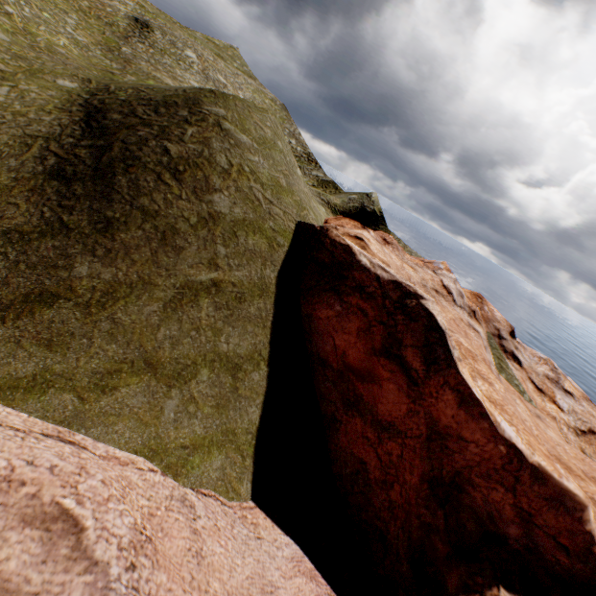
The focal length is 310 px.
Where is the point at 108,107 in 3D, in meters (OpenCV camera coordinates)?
(-11.20, -11.33, 18.13)

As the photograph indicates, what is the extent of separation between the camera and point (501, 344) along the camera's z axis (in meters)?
29.2

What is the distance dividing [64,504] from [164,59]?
45.2m

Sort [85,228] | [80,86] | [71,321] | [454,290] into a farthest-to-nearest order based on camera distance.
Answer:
[454,290] > [80,86] > [85,228] > [71,321]

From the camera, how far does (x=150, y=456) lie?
11.3 meters

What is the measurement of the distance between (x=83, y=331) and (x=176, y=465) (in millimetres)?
6311

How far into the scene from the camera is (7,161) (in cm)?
1419

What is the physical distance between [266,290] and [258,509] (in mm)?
10332

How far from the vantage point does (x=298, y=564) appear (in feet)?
38.8

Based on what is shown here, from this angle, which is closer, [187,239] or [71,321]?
[71,321]

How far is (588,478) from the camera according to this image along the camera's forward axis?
20.1 meters

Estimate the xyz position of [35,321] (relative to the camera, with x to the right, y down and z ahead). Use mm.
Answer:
(-9742, 888, 11314)

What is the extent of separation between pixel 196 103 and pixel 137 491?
2077 centimetres

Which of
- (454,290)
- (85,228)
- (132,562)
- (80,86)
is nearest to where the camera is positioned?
(132,562)

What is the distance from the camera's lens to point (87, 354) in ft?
38.1

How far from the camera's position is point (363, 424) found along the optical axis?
16197mm

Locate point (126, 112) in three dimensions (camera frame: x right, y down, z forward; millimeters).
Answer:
(-9979, -10769, 17783)

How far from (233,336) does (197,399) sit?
3431 millimetres

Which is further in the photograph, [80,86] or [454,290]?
[454,290]

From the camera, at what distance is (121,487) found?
31.7ft

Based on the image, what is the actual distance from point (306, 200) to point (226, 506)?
19.5 m

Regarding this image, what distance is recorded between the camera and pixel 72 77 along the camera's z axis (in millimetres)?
20868

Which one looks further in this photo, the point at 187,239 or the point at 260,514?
the point at 187,239
